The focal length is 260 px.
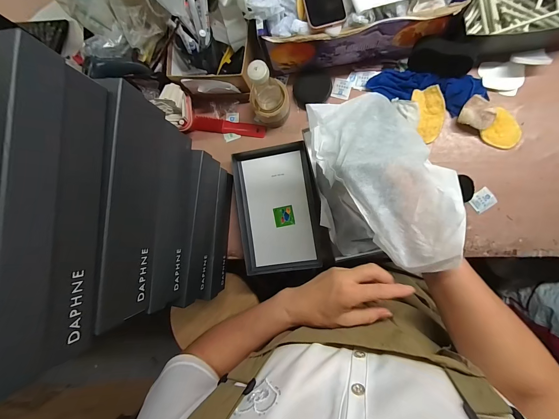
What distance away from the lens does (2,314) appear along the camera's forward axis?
0.207 m

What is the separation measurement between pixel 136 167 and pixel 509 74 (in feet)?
2.601

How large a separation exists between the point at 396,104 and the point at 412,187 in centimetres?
35.9

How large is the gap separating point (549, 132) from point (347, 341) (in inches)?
26.55

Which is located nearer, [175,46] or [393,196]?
[393,196]

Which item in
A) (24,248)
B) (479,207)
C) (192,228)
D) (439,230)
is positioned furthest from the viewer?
(479,207)

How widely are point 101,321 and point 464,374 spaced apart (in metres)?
0.379

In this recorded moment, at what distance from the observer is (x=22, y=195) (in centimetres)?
21.7

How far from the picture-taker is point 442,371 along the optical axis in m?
0.243

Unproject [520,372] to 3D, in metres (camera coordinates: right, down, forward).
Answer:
(0.258, 0.175, 0.280)

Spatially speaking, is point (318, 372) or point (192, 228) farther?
point (192, 228)

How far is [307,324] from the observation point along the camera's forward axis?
333mm

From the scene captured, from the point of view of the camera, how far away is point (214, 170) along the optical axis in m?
0.573

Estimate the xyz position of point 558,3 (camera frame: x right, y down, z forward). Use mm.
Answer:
(528, -390, 493)

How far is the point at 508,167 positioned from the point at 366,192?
46.6 centimetres

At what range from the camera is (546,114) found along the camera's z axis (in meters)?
0.581

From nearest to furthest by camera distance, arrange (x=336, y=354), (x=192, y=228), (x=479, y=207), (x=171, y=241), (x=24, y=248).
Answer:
(x=24, y=248) < (x=336, y=354) < (x=171, y=241) < (x=192, y=228) < (x=479, y=207)

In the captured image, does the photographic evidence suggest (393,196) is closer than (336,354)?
No

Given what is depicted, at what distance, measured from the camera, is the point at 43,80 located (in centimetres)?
23.0

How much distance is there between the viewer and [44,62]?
232mm

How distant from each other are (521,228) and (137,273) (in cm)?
75.8

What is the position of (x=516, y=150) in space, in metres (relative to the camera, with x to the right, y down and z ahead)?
(0.528, -0.133, 0.582)

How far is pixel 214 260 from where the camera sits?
59.3 centimetres
